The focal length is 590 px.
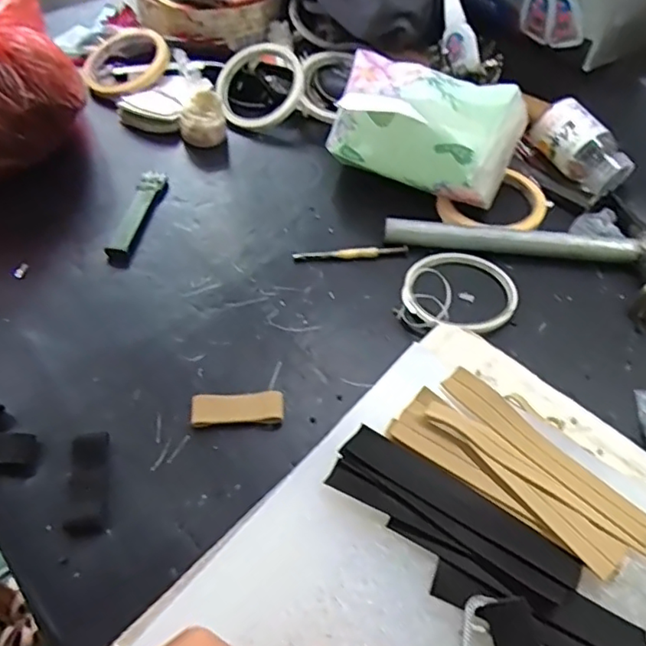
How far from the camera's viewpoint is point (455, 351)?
1.316 feet

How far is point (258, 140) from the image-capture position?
0.592 meters

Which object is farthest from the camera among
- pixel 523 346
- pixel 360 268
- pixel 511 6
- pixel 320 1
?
pixel 320 1

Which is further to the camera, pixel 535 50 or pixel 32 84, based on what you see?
pixel 535 50

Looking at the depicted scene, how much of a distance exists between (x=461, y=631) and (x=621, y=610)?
0.079 meters

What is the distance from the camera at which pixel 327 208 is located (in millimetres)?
535

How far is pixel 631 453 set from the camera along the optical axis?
0.359 meters

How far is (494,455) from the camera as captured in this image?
326 mm

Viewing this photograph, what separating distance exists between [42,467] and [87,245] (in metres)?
0.203

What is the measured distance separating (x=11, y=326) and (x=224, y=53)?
1.227ft

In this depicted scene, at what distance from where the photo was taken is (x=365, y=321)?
0.447m

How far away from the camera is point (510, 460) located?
0.324m

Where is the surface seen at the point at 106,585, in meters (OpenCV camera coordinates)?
(-0.119, 0.144, 0.323)

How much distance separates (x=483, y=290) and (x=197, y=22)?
17.13 inches

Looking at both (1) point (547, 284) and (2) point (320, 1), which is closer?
(1) point (547, 284)

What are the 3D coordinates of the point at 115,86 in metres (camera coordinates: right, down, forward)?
(-0.216, -0.246, 0.614)

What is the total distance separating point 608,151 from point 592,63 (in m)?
0.087

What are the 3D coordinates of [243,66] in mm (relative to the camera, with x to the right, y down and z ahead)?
(-82, -265, 612)

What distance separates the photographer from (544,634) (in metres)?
0.273

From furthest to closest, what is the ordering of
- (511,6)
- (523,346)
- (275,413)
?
(511,6) > (523,346) > (275,413)

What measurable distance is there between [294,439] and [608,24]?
0.443 metres

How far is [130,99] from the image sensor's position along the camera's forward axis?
1.981 ft

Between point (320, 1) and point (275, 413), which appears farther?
point (320, 1)
